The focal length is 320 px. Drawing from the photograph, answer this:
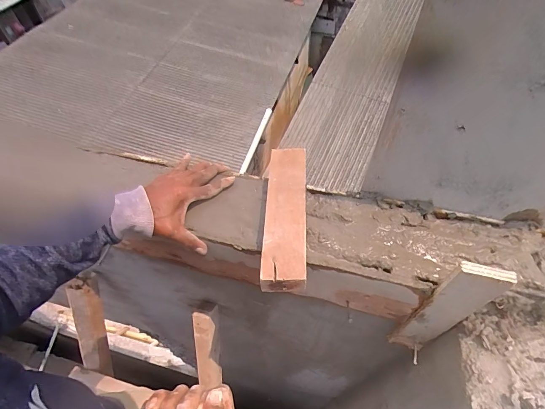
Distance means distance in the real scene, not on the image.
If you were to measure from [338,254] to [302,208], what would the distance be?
0.271 feet

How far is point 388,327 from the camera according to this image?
0.551m

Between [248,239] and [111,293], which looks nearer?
[248,239]

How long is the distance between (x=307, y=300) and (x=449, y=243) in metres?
0.238

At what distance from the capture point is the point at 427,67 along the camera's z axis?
0.344m

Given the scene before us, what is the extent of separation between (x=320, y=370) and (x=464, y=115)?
923mm

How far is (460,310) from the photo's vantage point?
16.71 inches

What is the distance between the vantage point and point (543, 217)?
45.1 centimetres

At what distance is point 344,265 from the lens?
1.445 feet

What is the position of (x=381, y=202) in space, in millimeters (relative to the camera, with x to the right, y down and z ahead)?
(167, -3, 495)

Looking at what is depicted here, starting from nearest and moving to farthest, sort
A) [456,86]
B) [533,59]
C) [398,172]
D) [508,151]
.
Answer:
[533,59] < [456,86] < [508,151] < [398,172]

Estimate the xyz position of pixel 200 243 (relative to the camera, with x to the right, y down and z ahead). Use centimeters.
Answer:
(-10.5, 5.6, 47.1)

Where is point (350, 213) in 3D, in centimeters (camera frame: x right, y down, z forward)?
(12.0, 1.3, 49.4)

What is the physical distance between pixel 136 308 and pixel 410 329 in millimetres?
846

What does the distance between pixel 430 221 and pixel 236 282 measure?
0.328 m

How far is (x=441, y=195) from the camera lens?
47.6cm

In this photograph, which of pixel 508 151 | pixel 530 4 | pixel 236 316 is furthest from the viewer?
pixel 236 316

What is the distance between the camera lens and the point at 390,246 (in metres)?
0.457

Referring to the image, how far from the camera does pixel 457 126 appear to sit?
1.261ft

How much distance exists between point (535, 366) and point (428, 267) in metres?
0.171

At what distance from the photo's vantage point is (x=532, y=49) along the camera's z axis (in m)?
0.302

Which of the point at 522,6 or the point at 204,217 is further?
the point at 204,217

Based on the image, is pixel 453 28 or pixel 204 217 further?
pixel 204 217
